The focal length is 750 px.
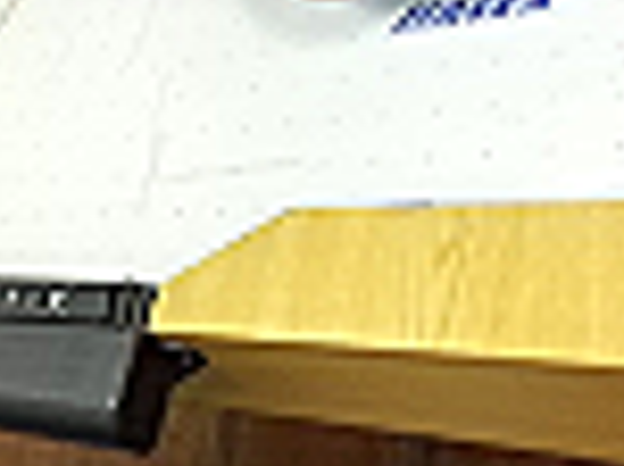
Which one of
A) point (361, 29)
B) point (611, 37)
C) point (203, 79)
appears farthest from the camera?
point (203, 79)

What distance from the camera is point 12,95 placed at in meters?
0.497

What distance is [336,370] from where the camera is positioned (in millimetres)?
321

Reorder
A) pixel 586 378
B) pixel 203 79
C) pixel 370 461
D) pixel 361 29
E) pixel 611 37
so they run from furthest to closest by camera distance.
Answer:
pixel 370 461 → pixel 203 79 → pixel 361 29 → pixel 611 37 → pixel 586 378

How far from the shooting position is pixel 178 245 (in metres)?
0.368

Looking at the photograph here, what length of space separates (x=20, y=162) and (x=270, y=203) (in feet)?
0.636

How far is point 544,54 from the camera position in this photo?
12.91 inches

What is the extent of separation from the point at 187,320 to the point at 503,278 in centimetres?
13.8

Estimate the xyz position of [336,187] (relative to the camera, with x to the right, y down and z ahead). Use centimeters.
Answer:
(1.1, -2.1, 34.3)

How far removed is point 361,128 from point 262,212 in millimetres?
61

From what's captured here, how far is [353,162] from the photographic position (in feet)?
1.135

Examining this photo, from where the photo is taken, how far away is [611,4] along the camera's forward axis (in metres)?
0.325

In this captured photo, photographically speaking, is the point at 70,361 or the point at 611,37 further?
the point at 70,361

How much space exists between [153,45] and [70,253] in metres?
0.141

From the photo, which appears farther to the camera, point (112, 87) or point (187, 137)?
point (112, 87)

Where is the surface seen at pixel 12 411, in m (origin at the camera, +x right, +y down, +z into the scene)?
(-0.142, 0.085, 0.353)

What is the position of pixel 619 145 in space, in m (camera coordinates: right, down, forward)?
(0.118, -0.034, 0.293)

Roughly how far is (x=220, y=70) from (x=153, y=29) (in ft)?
0.247

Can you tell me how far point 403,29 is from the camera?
1.219ft

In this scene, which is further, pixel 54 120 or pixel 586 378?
pixel 54 120

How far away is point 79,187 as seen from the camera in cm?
42.3

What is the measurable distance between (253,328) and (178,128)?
0.475 ft

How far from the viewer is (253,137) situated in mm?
382
